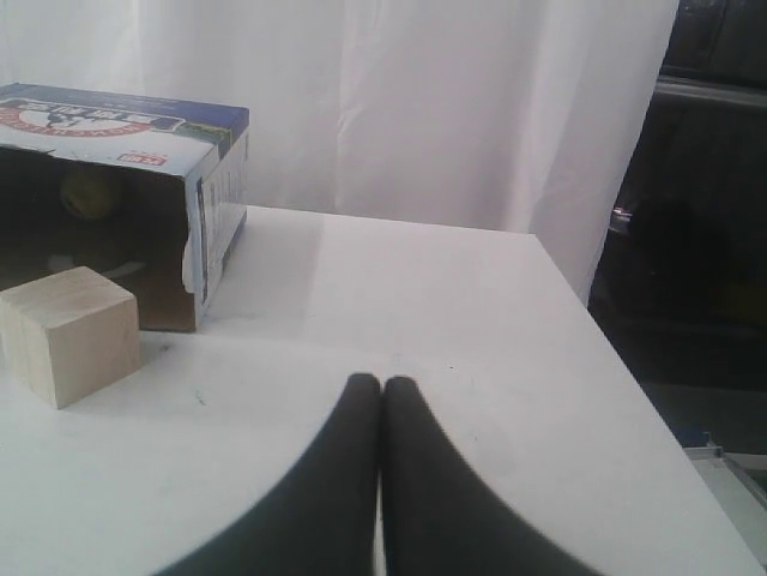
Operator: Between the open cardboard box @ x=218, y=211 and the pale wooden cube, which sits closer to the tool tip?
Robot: pale wooden cube
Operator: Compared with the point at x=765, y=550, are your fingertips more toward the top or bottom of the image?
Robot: top
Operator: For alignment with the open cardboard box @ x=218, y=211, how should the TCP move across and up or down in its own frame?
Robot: 13.7 cm to the left, then 6.6 cm down
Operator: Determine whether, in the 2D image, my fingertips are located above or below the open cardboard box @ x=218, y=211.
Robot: below
